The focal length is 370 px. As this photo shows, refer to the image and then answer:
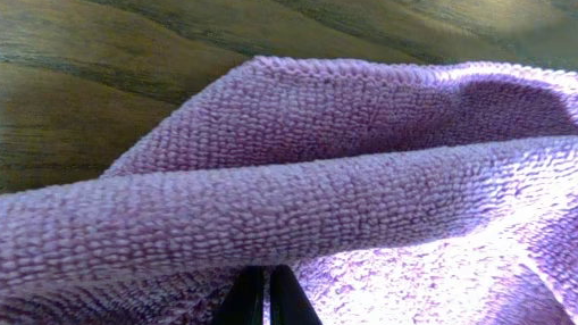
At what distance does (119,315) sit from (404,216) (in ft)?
0.21

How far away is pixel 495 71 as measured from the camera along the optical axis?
10.7 centimetres

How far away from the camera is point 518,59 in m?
0.12

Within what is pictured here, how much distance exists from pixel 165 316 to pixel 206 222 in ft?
0.09

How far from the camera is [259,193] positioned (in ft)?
0.24

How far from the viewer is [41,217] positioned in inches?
2.44

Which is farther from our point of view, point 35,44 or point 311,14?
point 311,14

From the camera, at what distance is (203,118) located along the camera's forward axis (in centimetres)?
7.7

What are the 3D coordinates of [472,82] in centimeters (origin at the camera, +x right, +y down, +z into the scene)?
(5.0, -2.2, 10.3)

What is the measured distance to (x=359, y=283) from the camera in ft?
0.35

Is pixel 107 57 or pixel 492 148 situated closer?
pixel 107 57

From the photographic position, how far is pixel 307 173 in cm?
7.9

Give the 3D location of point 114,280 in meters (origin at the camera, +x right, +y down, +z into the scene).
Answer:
(-0.033, 0.022, 0.068)

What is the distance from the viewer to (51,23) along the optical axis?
0.217 feet

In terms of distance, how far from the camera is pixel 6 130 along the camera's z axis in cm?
6.8

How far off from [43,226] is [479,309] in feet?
0.45

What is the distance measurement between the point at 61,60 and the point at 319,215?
6.0 centimetres

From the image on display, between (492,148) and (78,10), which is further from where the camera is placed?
(492,148)

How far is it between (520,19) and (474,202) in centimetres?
6.8

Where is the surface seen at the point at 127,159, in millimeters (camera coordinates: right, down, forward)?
(-34, -1, 74)
